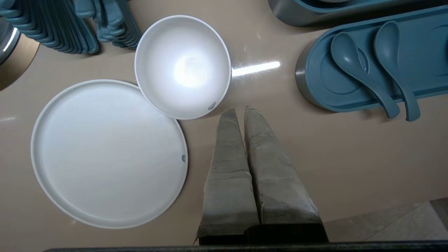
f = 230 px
Query: Let's figure out how wide the top bowl at [182, 67] is. Round it.
Result: About 5 inches.
Query: How much is the distance from the blue tray at [331, 90] to the top bowl at [182, 67]? Round it.
Result: Somewhere around 9 inches.
Query: Of the top bowl at [182, 67] and the white round plate at [109, 158], which has the smaller depth?
Result: The top bowl is nearer the lens.
Query: What's the distance to the blue tray at [331, 90] from the camera position? Round it.
Result: The camera is 14 inches from the blue tray at [331, 90].
